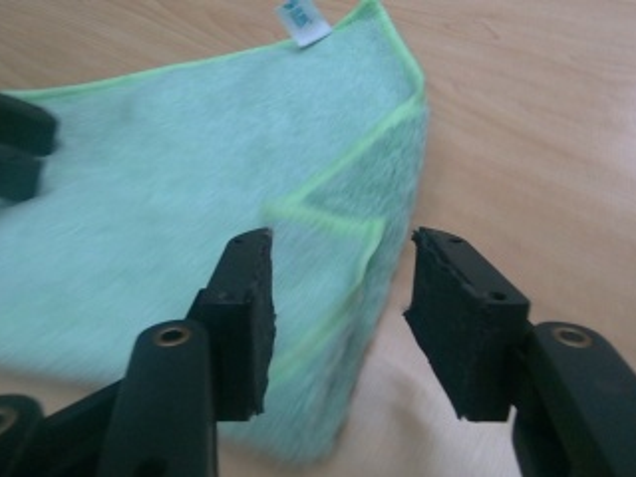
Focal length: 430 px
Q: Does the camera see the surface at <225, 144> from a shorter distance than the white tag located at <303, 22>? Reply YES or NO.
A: YES
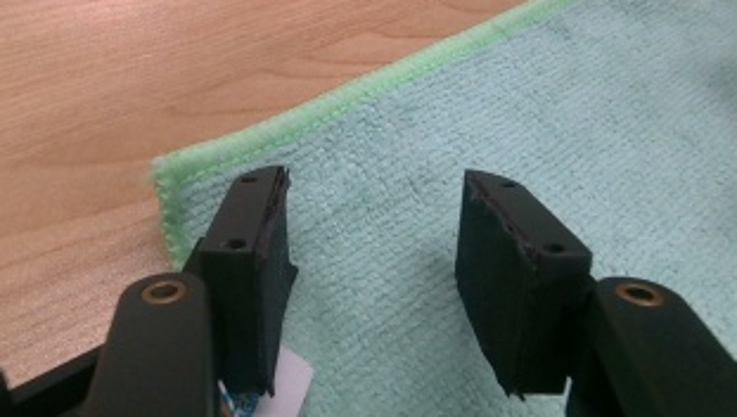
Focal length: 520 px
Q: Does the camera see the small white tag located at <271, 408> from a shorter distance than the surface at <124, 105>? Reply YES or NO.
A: YES
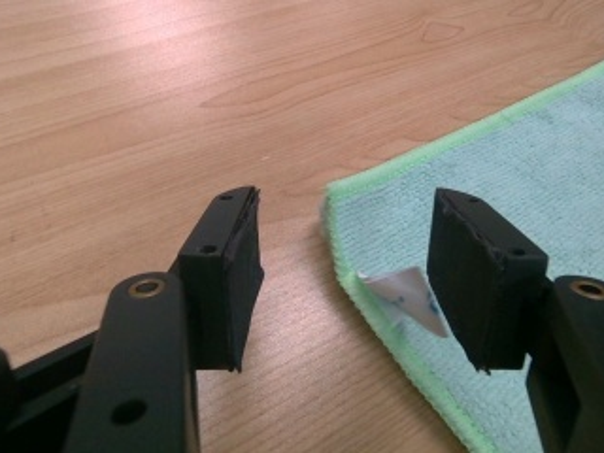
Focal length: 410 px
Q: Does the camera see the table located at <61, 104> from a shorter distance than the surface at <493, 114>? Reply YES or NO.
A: YES
